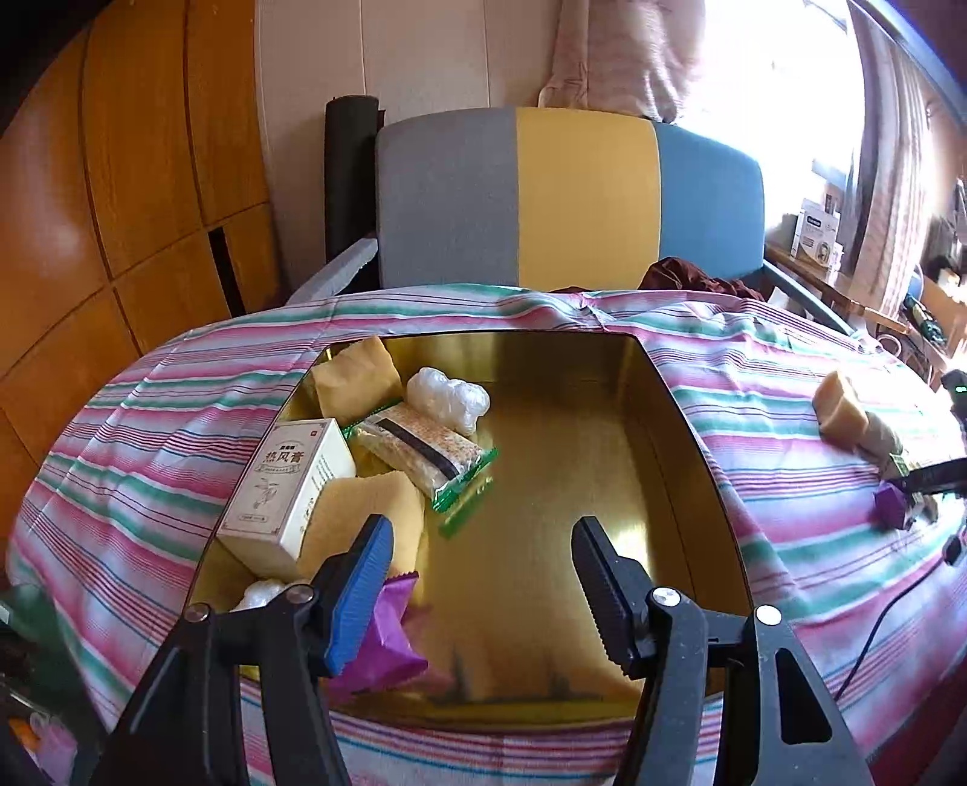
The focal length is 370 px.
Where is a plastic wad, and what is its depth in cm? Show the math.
Location: (447, 396)
Opposite edges: (435, 420), (456, 379)
Size in pixels = √((456 − 435)² + (420 − 379)²) = 46 px
True size ≈ 3.4 cm
Distance from the camera = focal length × true size / size in pixels = 370 × 3.4 / 46 = 27.3 cm
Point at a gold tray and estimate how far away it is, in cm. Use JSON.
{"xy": [683, 423], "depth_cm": 20.9}
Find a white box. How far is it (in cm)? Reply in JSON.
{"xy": [283, 490], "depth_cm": 18.6}
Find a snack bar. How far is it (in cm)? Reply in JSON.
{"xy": [422, 447], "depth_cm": 24.3}
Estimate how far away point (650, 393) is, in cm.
26.1
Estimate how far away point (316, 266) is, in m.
1.21
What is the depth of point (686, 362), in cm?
35.9
